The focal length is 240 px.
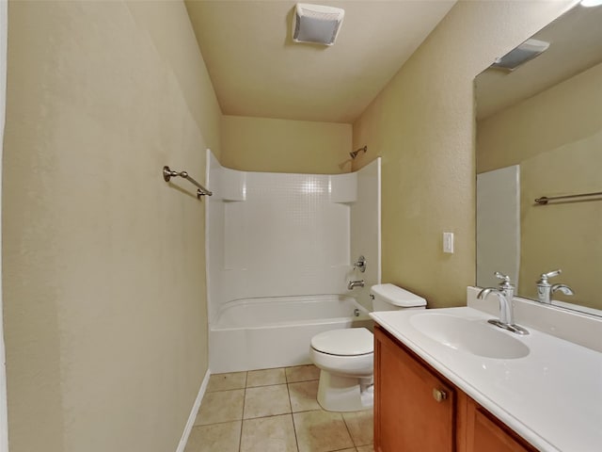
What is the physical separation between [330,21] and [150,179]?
1.32 meters

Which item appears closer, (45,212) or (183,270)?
(45,212)

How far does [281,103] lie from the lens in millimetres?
2395

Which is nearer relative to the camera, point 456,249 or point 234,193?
point 456,249

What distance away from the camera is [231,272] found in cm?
260

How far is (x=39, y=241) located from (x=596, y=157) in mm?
1554

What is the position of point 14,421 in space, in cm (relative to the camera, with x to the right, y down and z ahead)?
(-48, 33, 40)

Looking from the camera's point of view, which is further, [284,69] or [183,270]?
[284,69]

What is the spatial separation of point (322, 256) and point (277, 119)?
5.56 ft

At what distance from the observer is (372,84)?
204 centimetres

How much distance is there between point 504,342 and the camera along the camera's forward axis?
35.2 inches

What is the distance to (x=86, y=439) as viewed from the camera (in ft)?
1.91

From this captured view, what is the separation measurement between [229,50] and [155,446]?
223cm

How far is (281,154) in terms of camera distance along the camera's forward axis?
111 inches

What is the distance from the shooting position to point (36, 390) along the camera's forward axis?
17.6 inches

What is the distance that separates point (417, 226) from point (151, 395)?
1685mm

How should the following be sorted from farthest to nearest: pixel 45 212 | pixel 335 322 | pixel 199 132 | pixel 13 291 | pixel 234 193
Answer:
pixel 234 193 → pixel 335 322 → pixel 199 132 → pixel 45 212 → pixel 13 291

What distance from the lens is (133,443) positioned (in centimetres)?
80

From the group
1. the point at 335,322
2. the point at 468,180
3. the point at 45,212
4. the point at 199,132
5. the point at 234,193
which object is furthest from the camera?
the point at 234,193

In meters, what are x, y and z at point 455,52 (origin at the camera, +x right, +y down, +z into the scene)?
(0.85, -0.95, 1.31)

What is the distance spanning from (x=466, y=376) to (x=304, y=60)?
6.56 ft

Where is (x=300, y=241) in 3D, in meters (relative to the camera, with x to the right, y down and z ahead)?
(-0.01, 0.18, 2.81)

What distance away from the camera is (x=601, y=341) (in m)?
0.75
